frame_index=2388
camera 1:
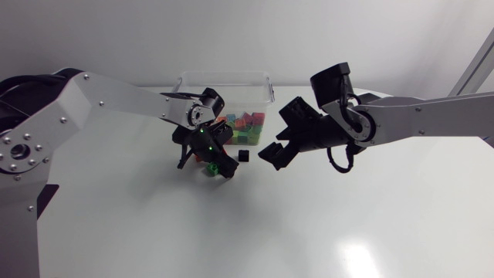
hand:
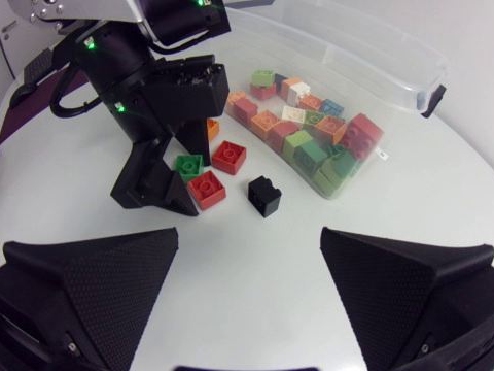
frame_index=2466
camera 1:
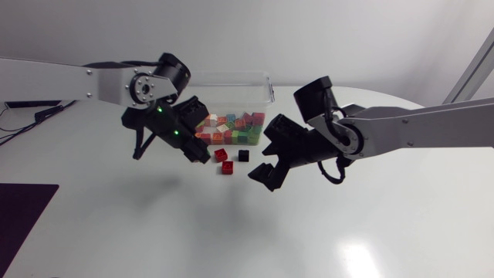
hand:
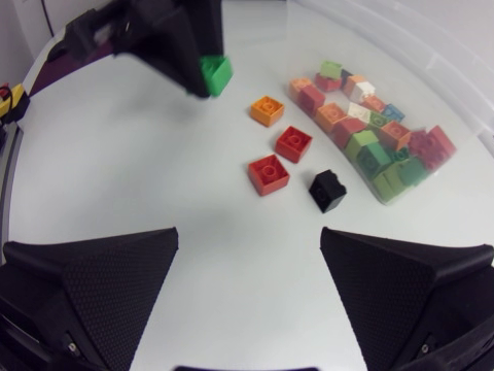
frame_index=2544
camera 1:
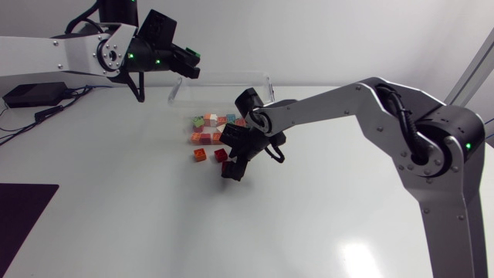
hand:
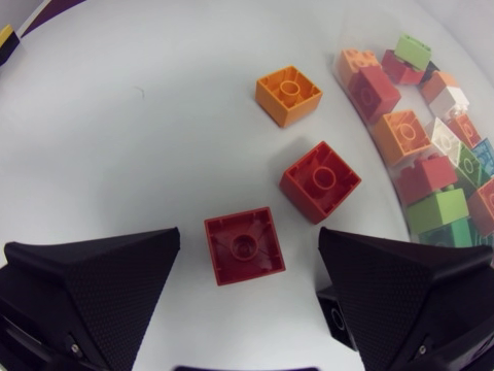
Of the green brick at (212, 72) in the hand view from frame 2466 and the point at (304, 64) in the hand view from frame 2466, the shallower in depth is the green brick at (212, 72) in the hand view from frame 2466.
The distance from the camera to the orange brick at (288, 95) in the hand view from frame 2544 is 138mm.
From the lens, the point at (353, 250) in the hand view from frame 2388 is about 75mm away.
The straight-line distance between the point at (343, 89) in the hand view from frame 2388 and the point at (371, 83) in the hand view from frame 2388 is 34mm.
